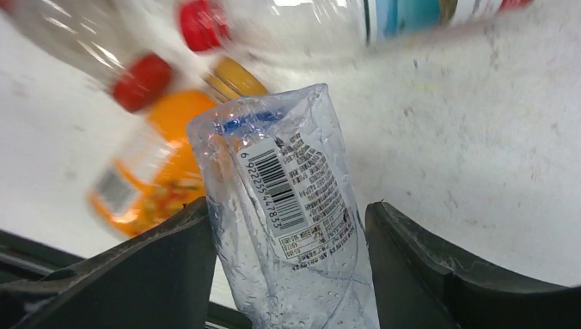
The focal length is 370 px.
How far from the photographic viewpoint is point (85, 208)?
0.280 m

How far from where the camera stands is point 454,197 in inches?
9.92

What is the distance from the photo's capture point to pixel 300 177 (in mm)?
113

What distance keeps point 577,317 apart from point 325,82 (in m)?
0.221

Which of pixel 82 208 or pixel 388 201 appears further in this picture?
pixel 82 208

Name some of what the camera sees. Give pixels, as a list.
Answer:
- crumpled clear bottle [290,221]

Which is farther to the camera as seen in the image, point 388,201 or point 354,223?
point 388,201

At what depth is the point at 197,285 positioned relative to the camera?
115mm

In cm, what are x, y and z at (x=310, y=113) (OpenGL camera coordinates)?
(0.6, 1.6, -11.6)

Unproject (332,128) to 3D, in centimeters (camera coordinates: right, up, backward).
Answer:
(1.4, 1.2, -12.2)

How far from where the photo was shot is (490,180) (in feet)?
0.814

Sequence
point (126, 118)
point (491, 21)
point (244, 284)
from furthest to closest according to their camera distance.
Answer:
1. point (126, 118)
2. point (491, 21)
3. point (244, 284)

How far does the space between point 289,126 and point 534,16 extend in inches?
8.40

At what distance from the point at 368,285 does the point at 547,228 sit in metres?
0.190

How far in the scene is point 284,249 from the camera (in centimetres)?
11.8

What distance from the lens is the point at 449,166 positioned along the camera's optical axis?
0.818 feet

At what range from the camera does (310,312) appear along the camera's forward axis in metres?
0.126

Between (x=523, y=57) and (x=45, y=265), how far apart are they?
14.76 inches
